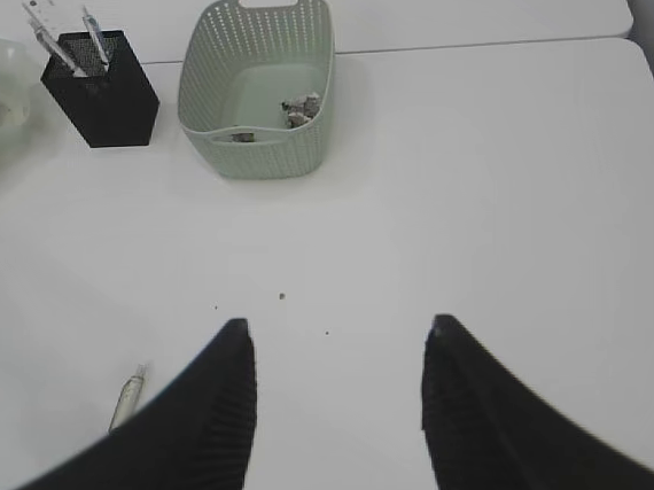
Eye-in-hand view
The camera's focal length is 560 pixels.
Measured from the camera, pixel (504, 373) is 0.093m away.
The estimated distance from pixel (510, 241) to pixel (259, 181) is 0.270m.
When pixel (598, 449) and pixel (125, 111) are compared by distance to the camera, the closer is pixel (598, 449).
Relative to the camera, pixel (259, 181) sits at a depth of 0.616m.
